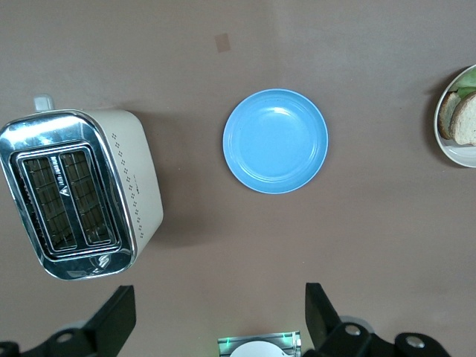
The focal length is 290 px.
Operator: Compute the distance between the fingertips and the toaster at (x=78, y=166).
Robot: 337 mm
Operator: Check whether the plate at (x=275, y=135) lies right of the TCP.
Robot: Yes
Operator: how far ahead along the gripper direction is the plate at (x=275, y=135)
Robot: 403 mm
